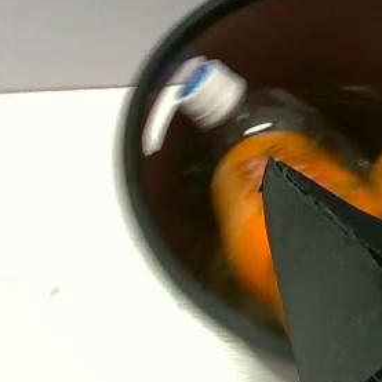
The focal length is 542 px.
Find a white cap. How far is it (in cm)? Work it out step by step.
Pixel: (211, 91)
Edge pixels: (190, 117), (230, 69)
Span in pixels = √((230 − 190)² + (117 − 69)²) = 62 px
Real span ≈ 3.4 cm
Depth = focal length × real span / span in pixels = 542 × 3.4 / 62 = 29.7 cm
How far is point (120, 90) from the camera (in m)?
0.582
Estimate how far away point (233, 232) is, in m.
0.225
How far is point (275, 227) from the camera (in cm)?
13.6
